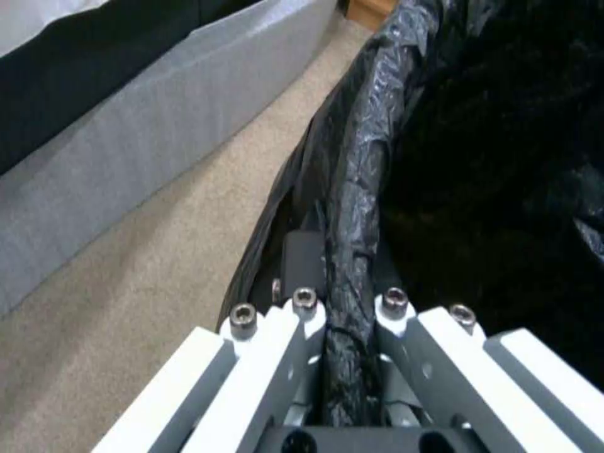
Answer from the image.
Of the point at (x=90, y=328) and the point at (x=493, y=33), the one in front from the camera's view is the point at (x=493, y=33).
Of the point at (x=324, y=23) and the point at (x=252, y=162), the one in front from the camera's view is the point at (x=252, y=162).
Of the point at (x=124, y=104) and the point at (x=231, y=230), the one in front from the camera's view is the point at (x=124, y=104).
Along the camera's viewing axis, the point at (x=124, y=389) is 39.9 cm out.
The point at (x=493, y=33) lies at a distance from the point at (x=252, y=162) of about 53.2 cm.
